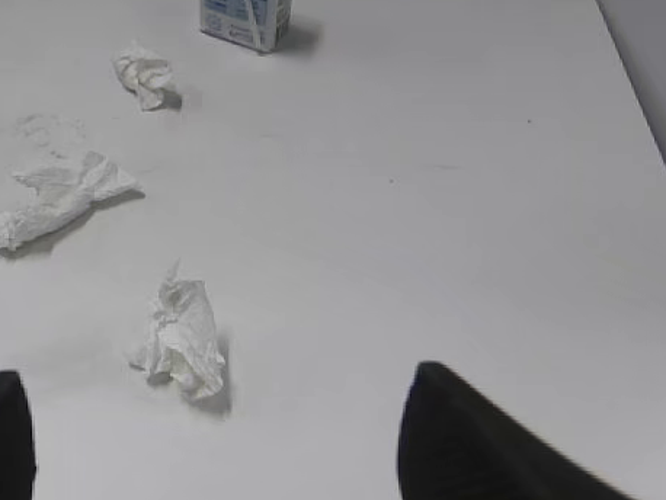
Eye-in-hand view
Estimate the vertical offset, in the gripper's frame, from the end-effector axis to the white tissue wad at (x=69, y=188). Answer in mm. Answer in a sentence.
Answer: The up/down move of the end effector in its own frame that lines it up with the white tissue wad at (x=69, y=188) is 51 millimeters down.
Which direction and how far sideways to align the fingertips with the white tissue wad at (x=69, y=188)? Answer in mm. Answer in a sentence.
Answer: For the fingers to line up with the white tissue wad at (x=69, y=188), the hand should shift 83 millimeters left.
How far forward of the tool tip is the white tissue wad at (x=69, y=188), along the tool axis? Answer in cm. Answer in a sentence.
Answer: Projected onto the approach axis, the distance from the fingertips to the white tissue wad at (x=69, y=188) comes to 30.1 centimeters.
